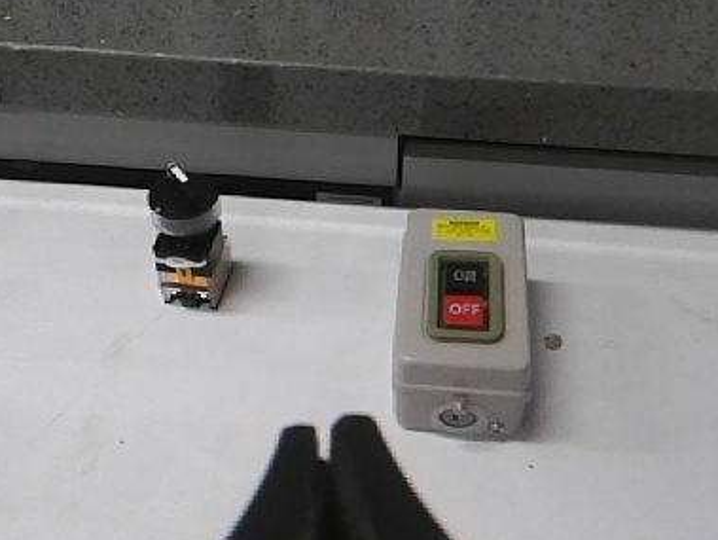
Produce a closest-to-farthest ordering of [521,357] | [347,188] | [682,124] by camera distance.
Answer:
[521,357] < [682,124] < [347,188]

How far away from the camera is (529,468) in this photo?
41.6cm

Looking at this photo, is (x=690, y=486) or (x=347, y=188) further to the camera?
(x=347, y=188)

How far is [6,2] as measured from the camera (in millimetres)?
514

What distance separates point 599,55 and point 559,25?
35mm

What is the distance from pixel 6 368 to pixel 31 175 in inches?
6.05

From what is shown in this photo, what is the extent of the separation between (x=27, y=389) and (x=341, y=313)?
0.158 metres

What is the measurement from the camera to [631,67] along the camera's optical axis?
47.1 cm

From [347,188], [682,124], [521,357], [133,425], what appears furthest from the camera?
[347,188]

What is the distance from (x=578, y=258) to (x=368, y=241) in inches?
4.49

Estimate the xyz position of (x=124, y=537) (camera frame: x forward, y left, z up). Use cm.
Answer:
(39.1, 9.8, -11.1)

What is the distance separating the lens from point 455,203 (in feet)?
1.779

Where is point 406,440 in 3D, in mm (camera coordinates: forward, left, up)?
(426, -21, -77)

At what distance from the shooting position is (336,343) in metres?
0.466

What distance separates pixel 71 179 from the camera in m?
0.559

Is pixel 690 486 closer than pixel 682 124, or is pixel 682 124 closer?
pixel 690 486

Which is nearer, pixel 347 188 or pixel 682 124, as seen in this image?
pixel 682 124

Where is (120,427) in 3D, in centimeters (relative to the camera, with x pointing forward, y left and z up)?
(43.0, 11.0, -7.2)

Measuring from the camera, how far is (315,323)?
0.476 m

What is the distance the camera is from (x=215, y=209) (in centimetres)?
44.7

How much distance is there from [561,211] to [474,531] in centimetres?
21.0

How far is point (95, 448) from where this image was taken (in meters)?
0.422

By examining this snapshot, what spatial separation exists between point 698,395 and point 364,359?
0.156m
